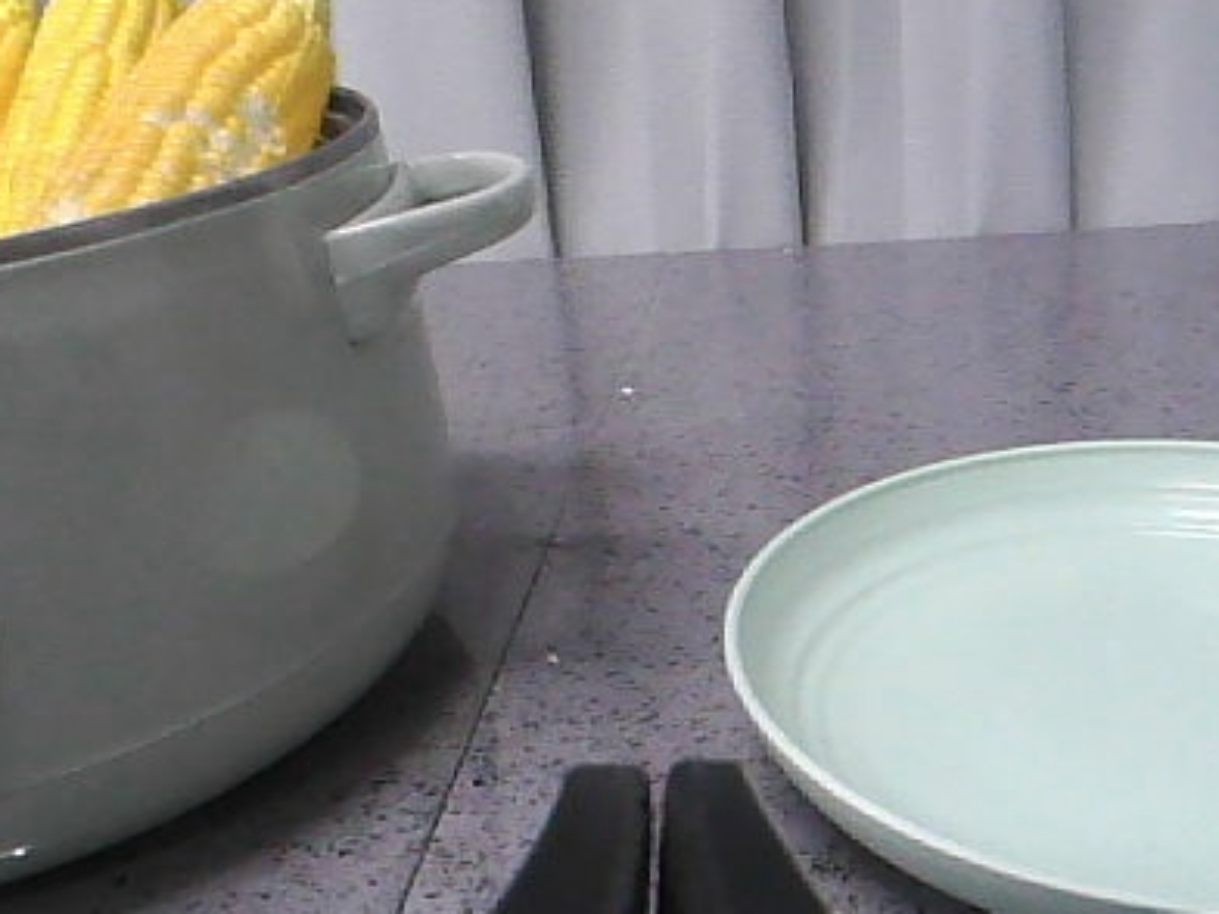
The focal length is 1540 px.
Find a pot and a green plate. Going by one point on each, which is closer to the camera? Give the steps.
Pot: at (73, 576), depth ≈ 28.1 cm
Green plate: at (1205, 682), depth ≈ 34.6 cm
Compare the depths: 28.1 < 34.6
Closer: pot
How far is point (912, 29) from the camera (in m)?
0.723
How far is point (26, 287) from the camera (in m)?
0.268
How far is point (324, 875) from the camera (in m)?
0.320
